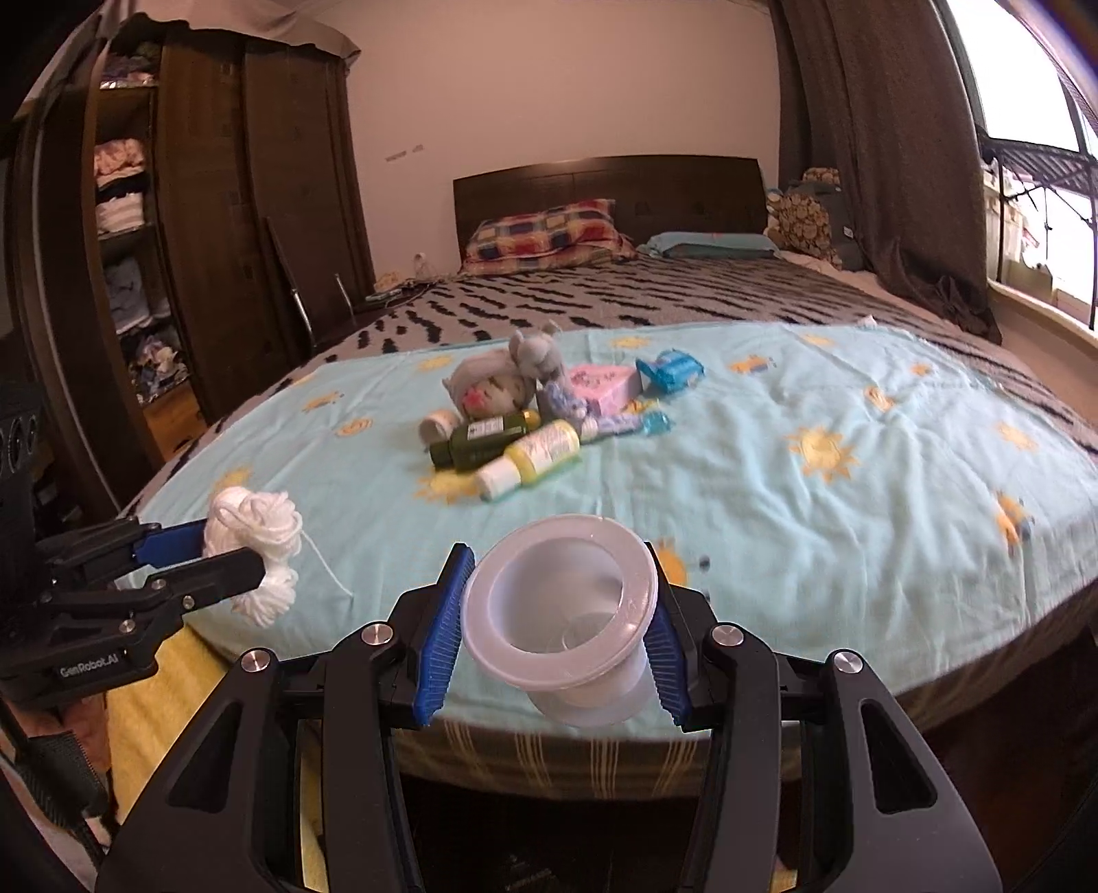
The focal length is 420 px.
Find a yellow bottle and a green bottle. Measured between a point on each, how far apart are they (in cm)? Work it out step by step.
Yellow bottle: at (532, 457), depth ≈ 29.4 cm
Green bottle: at (482, 442), depth ≈ 32.5 cm
Difference in the image plane ≈ 4.1 cm
Depth difference = 32.5 - 29.4 = 3.1 cm
Straight-line distance = √(difference in the image plane² + depth difference²) = √(4.1² + 3.1²) = 5.1 cm
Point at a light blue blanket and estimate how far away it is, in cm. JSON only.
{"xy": [840, 485], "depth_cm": 23.0}
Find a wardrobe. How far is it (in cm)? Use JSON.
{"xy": [287, 156], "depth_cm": 122.9}
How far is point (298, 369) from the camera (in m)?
0.756
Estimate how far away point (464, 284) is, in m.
1.474
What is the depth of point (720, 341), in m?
0.522
